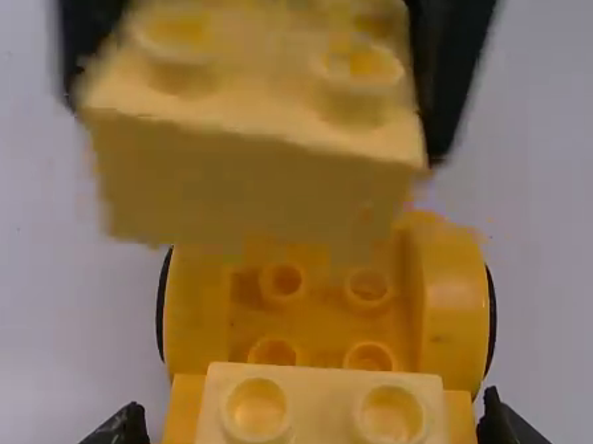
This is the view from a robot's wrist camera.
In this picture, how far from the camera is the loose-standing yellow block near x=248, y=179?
55 mm
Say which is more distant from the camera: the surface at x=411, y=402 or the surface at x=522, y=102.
The surface at x=522, y=102
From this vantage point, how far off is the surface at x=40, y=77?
183 mm
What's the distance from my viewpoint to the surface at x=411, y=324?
90 mm
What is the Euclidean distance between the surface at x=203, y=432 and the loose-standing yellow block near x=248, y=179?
33 mm
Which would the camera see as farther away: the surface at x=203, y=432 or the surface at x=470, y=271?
The surface at x=470, y=271
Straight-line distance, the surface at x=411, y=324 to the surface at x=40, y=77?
160 mm
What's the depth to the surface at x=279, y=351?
88 mm
